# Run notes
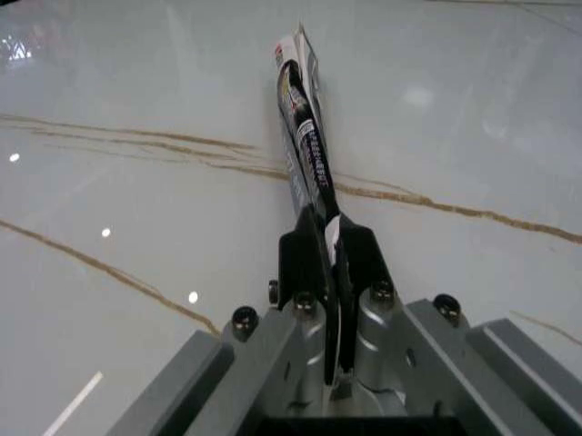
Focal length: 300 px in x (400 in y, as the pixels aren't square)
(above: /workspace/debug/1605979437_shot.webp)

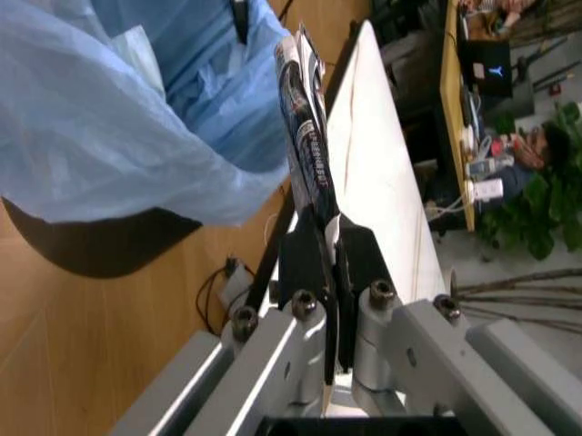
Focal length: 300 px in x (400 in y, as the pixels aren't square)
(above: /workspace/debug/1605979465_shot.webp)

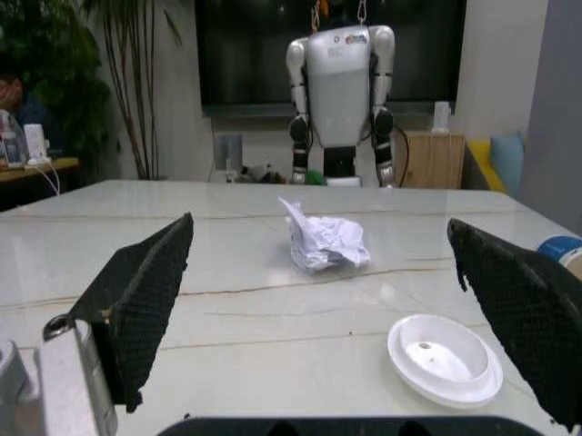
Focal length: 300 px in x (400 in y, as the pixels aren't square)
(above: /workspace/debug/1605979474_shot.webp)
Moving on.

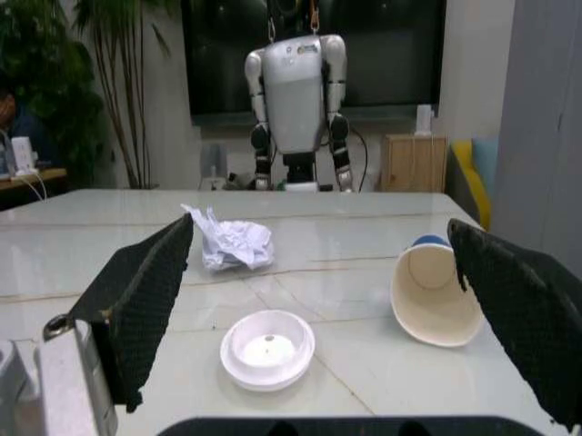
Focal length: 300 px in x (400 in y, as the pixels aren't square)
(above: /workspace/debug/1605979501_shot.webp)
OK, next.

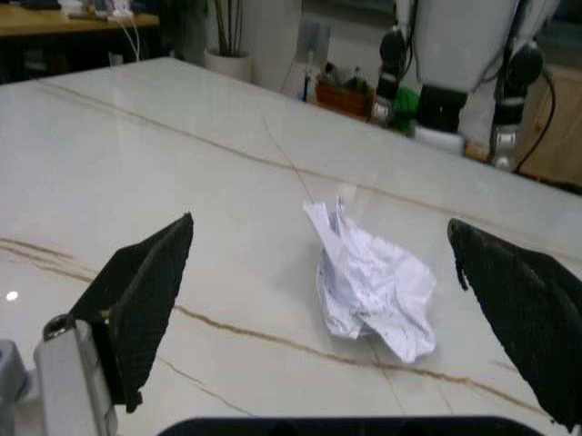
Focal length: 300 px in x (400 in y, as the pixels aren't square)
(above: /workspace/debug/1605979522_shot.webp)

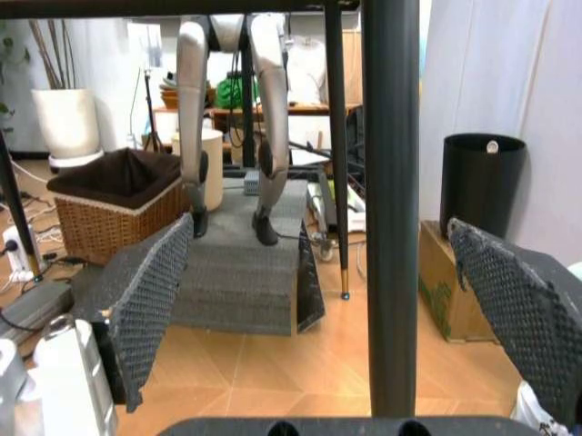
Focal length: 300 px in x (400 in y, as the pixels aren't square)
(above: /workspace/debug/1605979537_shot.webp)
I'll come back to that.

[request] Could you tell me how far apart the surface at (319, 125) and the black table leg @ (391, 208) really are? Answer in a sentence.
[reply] I get 194 centimetres.
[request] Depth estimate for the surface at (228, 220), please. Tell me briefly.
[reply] Close to 132 centimetres.
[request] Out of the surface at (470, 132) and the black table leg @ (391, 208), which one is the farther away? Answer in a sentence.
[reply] That would be the surface at (470, 132).
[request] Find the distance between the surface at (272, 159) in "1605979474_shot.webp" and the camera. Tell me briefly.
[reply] 248 centimetres or so.
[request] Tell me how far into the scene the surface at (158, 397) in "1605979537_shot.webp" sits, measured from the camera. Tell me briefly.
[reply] Approximately 75 centimetres.
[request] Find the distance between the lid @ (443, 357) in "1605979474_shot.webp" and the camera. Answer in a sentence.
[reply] It's 28 centimetres away.
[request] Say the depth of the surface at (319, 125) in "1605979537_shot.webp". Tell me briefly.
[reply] 212 centimetres.
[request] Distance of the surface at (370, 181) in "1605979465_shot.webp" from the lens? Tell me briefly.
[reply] About 52 centimetres.
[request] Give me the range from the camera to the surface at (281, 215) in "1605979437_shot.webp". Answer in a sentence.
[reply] The surface at (281, 215) in "1605979437_shot.webp" sits about 15 centimetres away.
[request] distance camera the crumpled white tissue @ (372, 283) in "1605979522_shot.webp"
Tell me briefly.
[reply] Somewhere near 29 centimetres.
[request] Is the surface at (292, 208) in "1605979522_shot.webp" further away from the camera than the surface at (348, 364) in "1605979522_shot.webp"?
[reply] Yes.
